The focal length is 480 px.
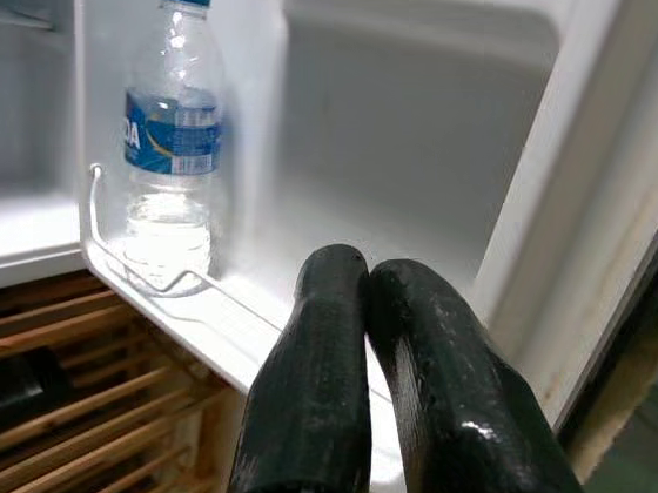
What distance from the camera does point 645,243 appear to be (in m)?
0.193

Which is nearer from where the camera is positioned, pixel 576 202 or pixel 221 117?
pixel 576 202

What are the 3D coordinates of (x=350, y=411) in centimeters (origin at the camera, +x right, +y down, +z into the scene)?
(0.3, 2.0, 5.8)

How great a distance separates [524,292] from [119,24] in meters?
0.316

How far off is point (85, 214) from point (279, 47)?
0.207m

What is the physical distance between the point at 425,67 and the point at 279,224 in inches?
5.68

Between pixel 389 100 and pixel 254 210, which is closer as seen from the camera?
pixel 389 100

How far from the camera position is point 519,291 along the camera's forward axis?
0.636ft

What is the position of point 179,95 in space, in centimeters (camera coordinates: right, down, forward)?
(-9.2, -9.3, 29.1)

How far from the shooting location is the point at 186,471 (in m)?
0.723

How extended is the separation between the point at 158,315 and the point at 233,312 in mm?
52

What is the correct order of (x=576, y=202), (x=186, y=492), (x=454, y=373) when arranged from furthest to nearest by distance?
(x=186, y=492), (x=576, y=202), (x=454, y=373)

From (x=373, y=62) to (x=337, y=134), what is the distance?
0.046m

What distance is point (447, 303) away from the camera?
0.243 ft

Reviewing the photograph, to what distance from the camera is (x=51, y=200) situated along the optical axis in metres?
0.502

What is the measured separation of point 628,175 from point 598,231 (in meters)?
0.024

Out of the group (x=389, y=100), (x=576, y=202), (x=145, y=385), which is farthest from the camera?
(x=145, y=385)

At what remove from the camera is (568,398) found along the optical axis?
230 millimetres

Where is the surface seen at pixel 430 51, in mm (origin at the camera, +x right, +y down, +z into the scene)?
(51, -97, 234)

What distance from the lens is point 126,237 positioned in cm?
34.9

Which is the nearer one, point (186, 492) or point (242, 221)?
point (242, 221)

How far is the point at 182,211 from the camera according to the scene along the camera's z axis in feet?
1.063

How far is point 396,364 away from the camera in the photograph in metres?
0.075
